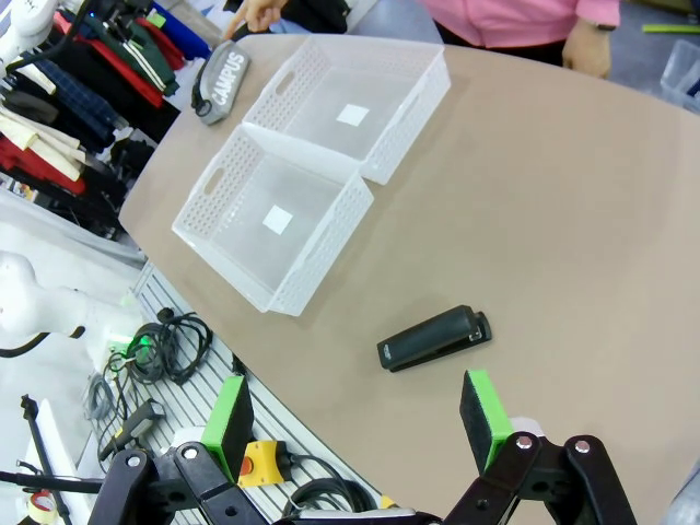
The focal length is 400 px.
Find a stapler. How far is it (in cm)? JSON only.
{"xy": [434, 338], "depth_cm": 38.4}
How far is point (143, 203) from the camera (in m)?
0.853
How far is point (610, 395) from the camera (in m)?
0.321
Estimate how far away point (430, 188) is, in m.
0.498
